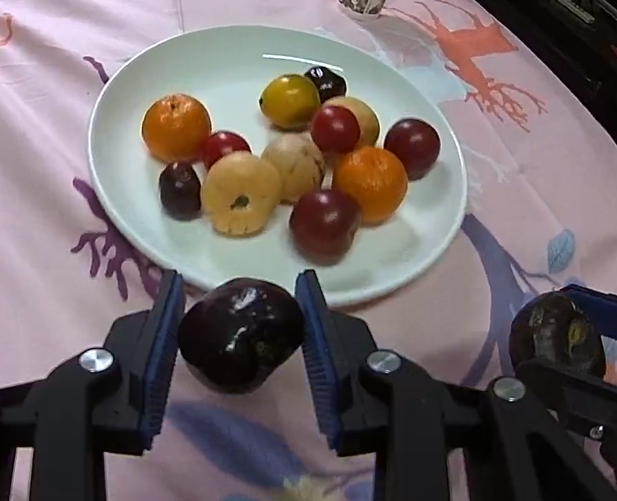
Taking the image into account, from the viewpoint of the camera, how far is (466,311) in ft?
0.85

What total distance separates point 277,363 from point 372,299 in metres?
0.15

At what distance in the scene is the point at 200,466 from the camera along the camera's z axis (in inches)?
7.15

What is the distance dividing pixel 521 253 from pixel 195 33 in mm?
308

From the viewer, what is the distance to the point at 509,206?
0.31m

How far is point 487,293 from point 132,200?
0.23 meters

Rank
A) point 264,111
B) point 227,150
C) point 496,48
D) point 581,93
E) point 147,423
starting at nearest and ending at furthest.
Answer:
point 147,423 < point 227,150 < point 264,111 < point 496,48 < point 581,93

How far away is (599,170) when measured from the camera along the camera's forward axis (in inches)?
13.98

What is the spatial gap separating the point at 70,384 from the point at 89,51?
344mm

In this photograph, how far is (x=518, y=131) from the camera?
0.36m

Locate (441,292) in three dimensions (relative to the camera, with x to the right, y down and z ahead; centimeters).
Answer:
(8.4, 2.9, 26.2)

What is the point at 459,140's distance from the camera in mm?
340

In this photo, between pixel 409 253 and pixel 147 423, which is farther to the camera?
pixel 409 253

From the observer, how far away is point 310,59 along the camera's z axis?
340mm

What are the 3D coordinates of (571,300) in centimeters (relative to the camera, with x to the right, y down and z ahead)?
(11.1, 2.6, 15.4)

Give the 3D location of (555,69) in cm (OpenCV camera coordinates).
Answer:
(66.2, -42.0, 89.9)

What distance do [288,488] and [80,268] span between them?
0.535 feet

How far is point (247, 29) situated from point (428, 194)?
202mm

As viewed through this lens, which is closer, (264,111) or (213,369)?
(213,369)

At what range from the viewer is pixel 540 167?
341mm

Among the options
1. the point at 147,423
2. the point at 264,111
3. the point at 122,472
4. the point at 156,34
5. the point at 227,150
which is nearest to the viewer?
the point at 147,423

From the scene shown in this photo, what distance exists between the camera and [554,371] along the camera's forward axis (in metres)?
0.12

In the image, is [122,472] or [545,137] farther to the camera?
[545,137]
